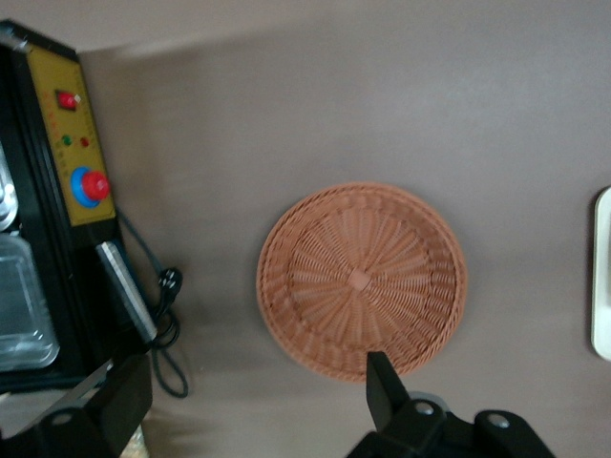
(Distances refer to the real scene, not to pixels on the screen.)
What's the distance between the point at (510, 21) and the point at (152, 418)?
32.9 in.

Which of the two, the point at (152, 418) or the point at (72, 345), is further from the camera?
The point at (152, 418).

Estimate depth: the point at (471, 38).
19.7 in.

Estimate depth: the point at (308, 87).
20.9 in.

The point at (122, 203) vs the point at (510, 21), which is nearer the lens?
The point at (510, 21).

